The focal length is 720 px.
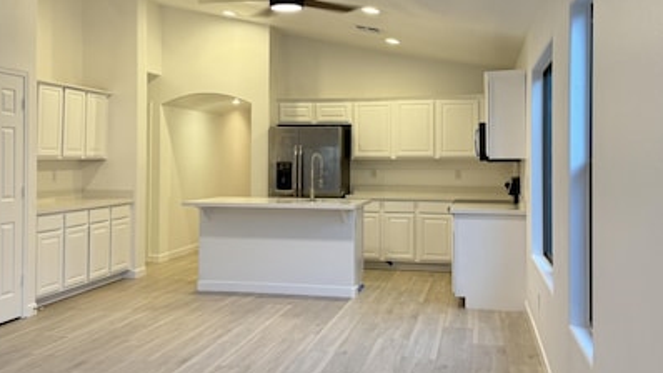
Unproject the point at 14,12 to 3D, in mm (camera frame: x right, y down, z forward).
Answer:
(-2615, -1433, 5705)

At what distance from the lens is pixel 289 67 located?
30.9 feet

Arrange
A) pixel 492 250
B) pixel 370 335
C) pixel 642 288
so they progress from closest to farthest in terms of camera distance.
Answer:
pixel 642 288 < pixel 370 335 < pixel 492 250

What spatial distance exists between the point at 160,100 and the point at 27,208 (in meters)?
3.27

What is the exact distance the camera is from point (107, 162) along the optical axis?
7.87 metres

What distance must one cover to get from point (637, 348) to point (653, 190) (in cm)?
47

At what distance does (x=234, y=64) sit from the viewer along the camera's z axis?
8704 mm

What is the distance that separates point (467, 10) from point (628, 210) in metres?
3.84

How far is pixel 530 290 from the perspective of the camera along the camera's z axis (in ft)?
19.4

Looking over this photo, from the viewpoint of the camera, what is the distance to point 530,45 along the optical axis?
6.01 metres

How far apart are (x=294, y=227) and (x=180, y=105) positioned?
10.8 ft

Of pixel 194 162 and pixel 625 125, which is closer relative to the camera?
pixel 625 125

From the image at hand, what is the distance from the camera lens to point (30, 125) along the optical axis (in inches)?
233

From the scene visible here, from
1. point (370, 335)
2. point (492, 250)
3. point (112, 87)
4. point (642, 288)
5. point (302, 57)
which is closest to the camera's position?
point (642, 288)

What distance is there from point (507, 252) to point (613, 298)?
4201mm

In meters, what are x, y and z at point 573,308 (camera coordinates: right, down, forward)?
(1.10, 0.56, 3.36)

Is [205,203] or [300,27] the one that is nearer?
[205,203]

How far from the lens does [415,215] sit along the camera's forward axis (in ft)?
28.2

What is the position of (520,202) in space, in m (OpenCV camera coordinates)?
(1.91, 0.15, 7.37)

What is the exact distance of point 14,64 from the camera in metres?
5.71

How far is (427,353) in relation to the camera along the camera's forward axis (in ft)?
16.4

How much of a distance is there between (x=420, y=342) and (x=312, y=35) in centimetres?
491

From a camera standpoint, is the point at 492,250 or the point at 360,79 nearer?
the point at 492,250
